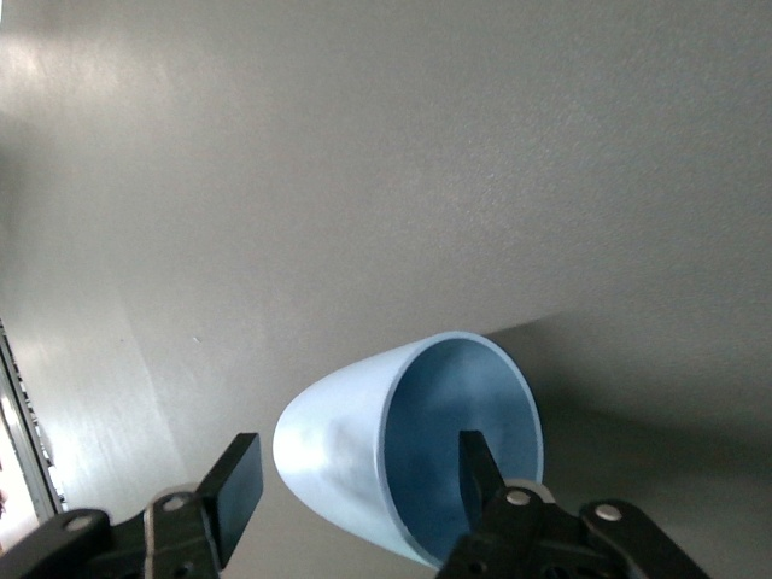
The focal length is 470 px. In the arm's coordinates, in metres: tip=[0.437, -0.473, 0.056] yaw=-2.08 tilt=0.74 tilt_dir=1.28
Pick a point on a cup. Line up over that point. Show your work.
Cup: pixel (366, 440)
Going straight down, the gripper lands at: (360, 471)
Offset right in the image: about 0.015 m
Offset up in the image: about 0.023 m
Image right, in the arm's axes = (cos(yaw), sin(yaw)) = (cos(-2.08), sin(-2.08)) = (-0.487, -0.873)
Image up, in the arm's axes = (-sin(yaw), cos(yaw)) = (0.873, -0.487)
Move = offset right * image right + offset up * image up = 0.015 * (-0.487, -0.873) + 0.023 * (0.873, -0.487) = (0.013, -0.024) m
New position = tip + move = (0.437, -0.473) + (0.013, -0.024) = (0.450, -0.497) m
Length of the move = sqrt(0.013^2 + (-0.024)^2) = 0.027 m
Lined up already (within 0.02 m)? 0.027 >= 0.02, so no
